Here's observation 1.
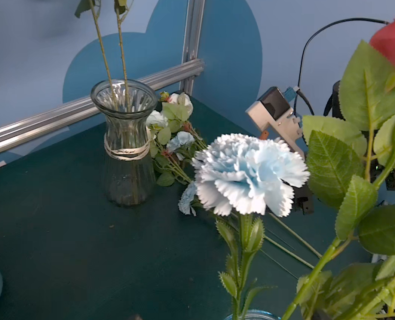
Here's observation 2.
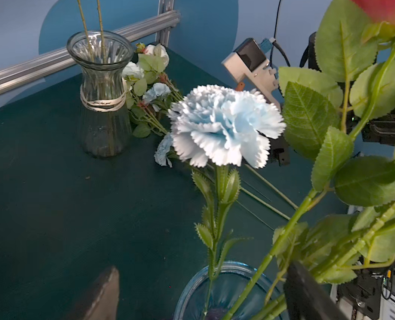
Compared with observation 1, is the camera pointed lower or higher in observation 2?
Lower

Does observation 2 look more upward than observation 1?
No

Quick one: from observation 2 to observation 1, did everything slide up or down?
Down

